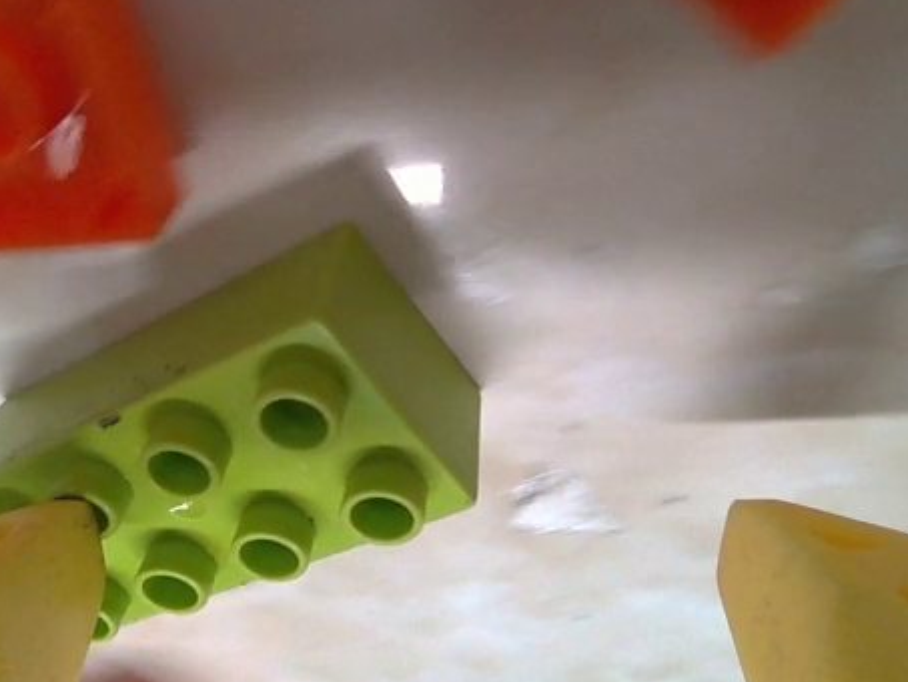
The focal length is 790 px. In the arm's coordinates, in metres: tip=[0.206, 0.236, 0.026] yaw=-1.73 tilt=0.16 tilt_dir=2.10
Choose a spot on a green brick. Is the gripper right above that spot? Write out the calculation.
Green brick: at (283, 424)
Where the gripper would land: (412, 539)
Error right in the picture ~ -0.014 m
Error up in the picture ~ 0.018 m
Picture right, in the arm's axes = (cos(yaw), sin(yaw)) = (cos(-1.73), sin(-1.73)) = (-0.159, -0.987)
Picture up, in the arm's axes = (-sin(yaw), cos(yaw)) = (0.987, -0.159)
Move = error right * picture right + error up * picture up = -0.014 * (-0.159, -0.987) + 0.018 * (0.987, -0.159) = (0.020, 0.011) m
Goal = tip + move = (0.206, 0.236) + (0.020, 0.011) = (0.226, 0.247) m
Length of the move = sqrt(0.020**2 + 0.011**2) = 0.023 m
Lined up (within 0.02 m)? 0.023 >= 0.02, so no
